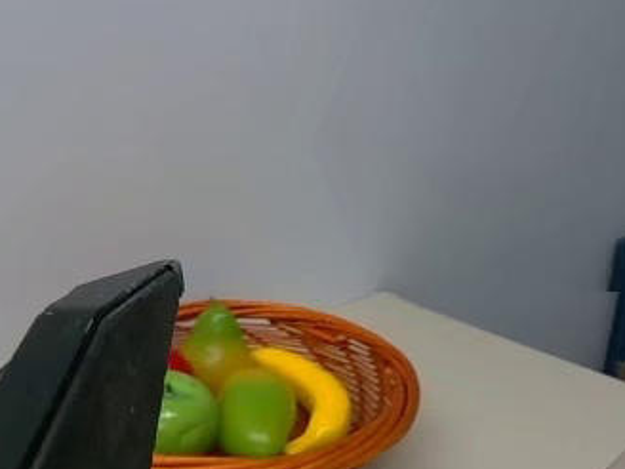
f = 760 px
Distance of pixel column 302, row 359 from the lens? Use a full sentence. From the viewpoint of this photo, pixel column 302, row 359 is 63.7 centimeters away.
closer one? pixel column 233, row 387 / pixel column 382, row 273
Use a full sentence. Looking at pixel column 233, row 387 and pixel column 382, row 273, what sits nearer the lens is pixel column 233, row 387.
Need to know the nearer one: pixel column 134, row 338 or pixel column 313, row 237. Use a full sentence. Between pixel column 134, row 338 and pixel column 313, row 237, the one that comes first in depth is pixel column 134, row 338.
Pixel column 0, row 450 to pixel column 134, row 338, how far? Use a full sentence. Taking depth into account, pixel column 0, row 450 and pixel column 134, row 338 are 2.4 centimeters apart.
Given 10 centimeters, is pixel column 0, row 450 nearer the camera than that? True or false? true
